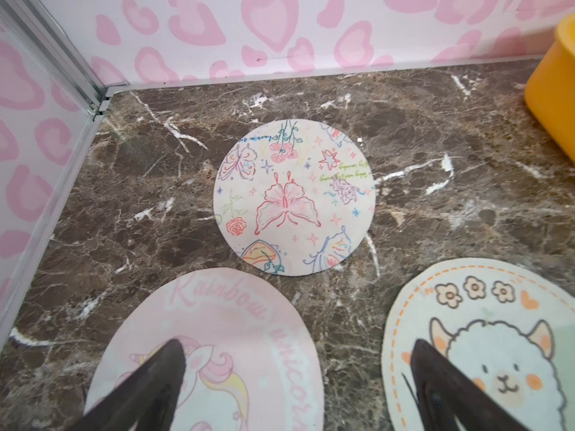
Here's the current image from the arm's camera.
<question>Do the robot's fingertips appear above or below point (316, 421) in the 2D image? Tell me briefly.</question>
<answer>In the 2D image, the robot's fingertips are above point (316, 421).</answer>
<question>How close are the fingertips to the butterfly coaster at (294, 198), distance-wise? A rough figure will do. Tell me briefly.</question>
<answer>168 mm.</answer>
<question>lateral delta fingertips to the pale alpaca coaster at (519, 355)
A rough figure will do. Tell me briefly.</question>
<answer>From here, 167 mm to the right.</answer>
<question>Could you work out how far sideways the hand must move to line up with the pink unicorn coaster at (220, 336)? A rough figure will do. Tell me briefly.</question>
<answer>My estimate is 64 mm to the left.</answer>
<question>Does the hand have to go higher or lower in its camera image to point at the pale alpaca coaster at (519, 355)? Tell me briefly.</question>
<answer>Down from the camera's view.</answer>
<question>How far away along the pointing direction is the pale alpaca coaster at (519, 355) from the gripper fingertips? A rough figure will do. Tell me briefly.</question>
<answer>The pale alpaca coaster at (519, 355) is 56 mm ahead.</answer>
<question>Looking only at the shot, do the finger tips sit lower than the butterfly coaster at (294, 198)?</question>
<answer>Yes.</answer>
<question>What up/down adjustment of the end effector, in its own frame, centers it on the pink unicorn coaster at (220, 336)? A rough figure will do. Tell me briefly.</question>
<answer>The gripper should go 84 mm down.</answer>
